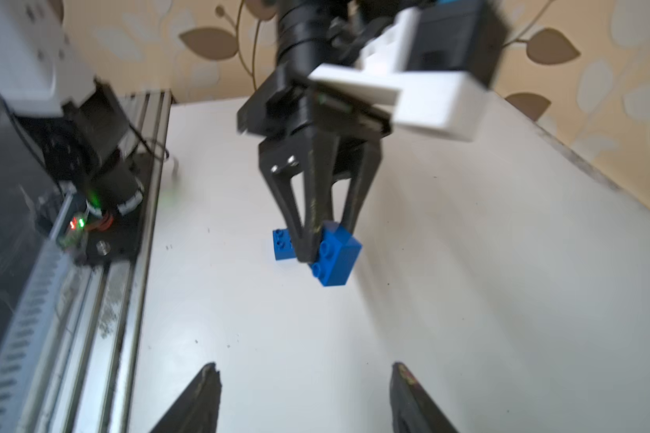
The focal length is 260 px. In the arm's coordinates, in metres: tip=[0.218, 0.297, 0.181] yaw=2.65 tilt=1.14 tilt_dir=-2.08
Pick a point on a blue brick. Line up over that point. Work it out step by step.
Blue brick: pixel (339, 248)
Where the gripper would land: (296, 426)
Offset right in the picture ≈ 0.020 m
Offset up in the picture ≈ 0.074 m
Picture right, in the arm's axes = (cos(yaw), sin(yaw)) = (cos(2.65), sin(2.65)) = (-0.882, 0.472)
Picture up, in the arm's axes = (-sin(yaw), cos(yaw)) = (-0.472, -0.882)
Move = offset right × picture right + offset up × picture up = 0.020 × (-0.882, 0.472) + 0.074 × (-0.472, -0.882) = (-0.053, -0.056) m
New position = tip + move = (0.218, 0.297) + (-0.053, -0.056) = (0.165, 0.241) m
Distance to move = √((-0.053)² + (-0.056)²) = 0.077 m
Already lined up (within 0.02 m)? 0.077 ≥ 0.02, so no
